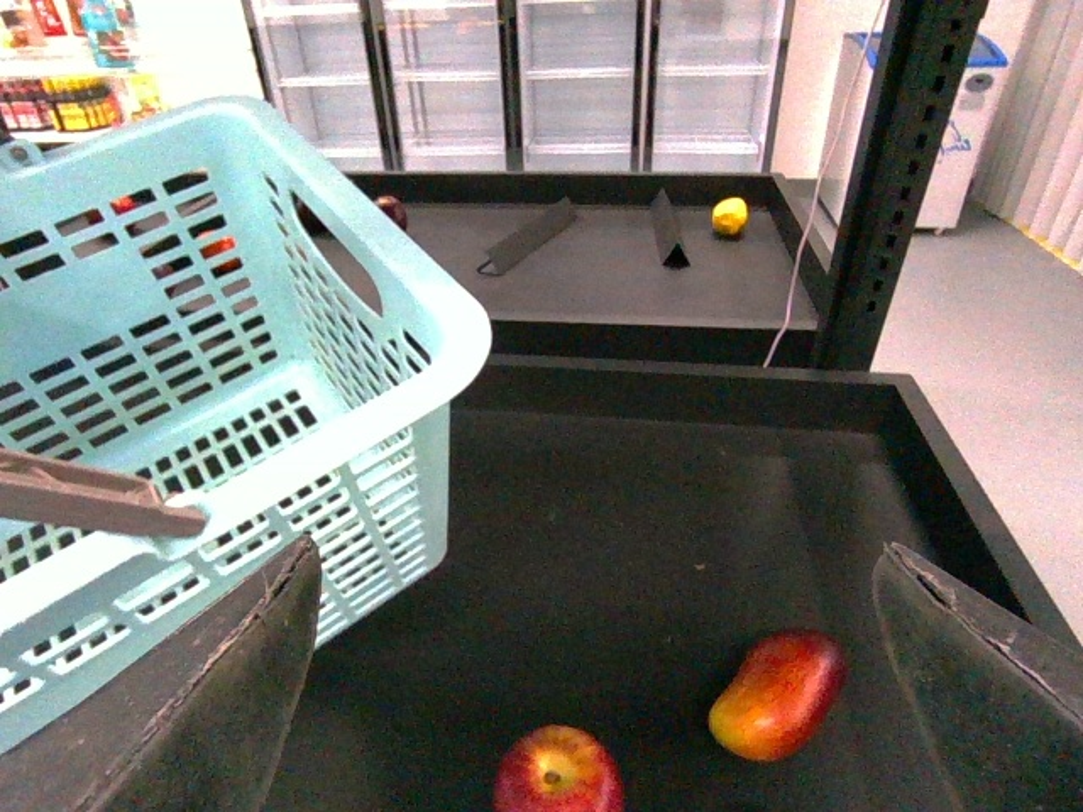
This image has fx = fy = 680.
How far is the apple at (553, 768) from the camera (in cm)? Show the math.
True size ≈ 7.3 cm
Edges: (500, 768), (616, 768)
Apparent size = 616 - 500 = 116 px
Depth = focal length · true size / apparent size = 680 · 7.3 / 116 = 42.8 cm
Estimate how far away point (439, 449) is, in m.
0.310
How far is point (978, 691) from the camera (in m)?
0.079
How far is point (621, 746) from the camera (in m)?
0.476
